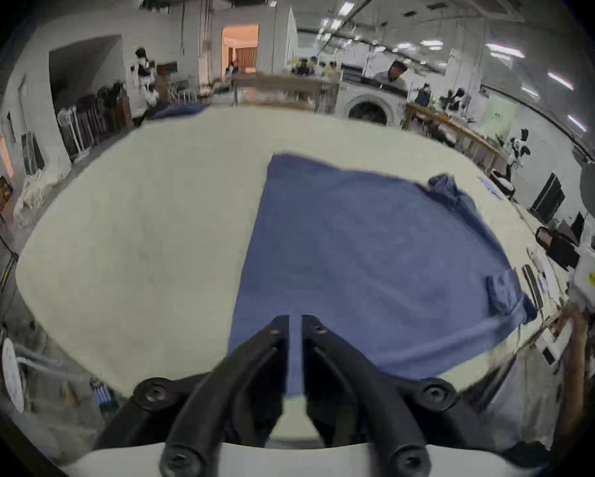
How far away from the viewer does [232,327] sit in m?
0.181

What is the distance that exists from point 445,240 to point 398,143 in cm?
55.8

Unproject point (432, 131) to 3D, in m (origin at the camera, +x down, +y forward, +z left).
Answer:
(-2.362, 3.128, -3.067)

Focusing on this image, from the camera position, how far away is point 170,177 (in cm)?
32.5

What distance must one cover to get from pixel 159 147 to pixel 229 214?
397 mm

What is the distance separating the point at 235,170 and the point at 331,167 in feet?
0.710

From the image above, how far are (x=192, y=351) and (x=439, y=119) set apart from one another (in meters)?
2.102

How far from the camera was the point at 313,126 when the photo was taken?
2.105 ft

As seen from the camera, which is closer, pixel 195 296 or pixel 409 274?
pixel 195 296

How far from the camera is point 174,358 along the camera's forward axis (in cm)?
14.4

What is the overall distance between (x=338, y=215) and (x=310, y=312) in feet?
0.580

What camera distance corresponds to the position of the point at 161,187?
302mm

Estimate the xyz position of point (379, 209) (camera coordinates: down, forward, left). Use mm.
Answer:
(-56, 348, -160)

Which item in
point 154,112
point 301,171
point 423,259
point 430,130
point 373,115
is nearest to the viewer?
point 423,259

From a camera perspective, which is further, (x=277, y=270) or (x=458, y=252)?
(x=458, y=252)

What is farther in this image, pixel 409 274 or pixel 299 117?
pixel 299 117

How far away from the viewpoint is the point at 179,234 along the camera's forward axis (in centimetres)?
24.2

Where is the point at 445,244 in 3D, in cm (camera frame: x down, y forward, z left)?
(1.5, 31.6, -30.7)

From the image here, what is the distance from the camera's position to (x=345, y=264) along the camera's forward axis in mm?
259

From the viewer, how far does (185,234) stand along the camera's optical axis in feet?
0.797

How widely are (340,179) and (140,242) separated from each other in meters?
0.394

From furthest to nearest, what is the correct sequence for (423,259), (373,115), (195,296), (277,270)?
1. (373,115)
2. (423,259)
3. (277,270)
4. (195,296)

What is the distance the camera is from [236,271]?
0.734 feet
